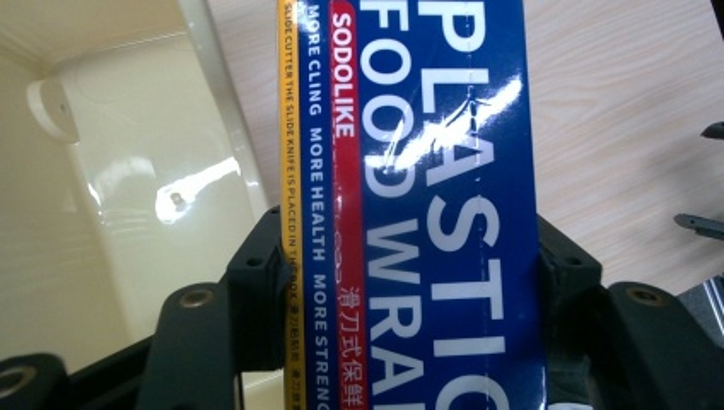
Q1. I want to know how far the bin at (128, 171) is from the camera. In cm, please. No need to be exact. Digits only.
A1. 32

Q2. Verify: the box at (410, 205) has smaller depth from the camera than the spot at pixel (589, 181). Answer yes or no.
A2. yes

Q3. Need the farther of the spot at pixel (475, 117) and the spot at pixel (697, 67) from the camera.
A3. spot at pixel (697, 67)

